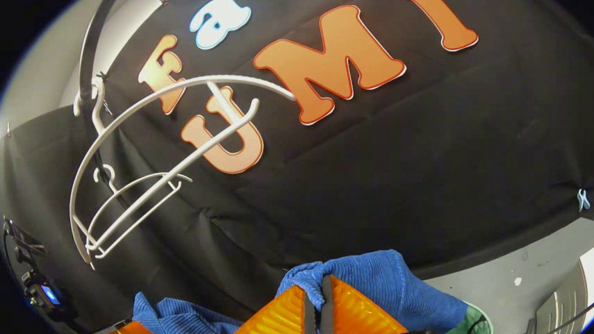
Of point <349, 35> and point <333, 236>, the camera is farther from point <333, 236>.
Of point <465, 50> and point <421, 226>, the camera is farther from point <421, 226>.
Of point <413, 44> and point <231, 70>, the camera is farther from point <231, 70>.
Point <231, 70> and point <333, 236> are 85 cm apart.
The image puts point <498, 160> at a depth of 59 cm.
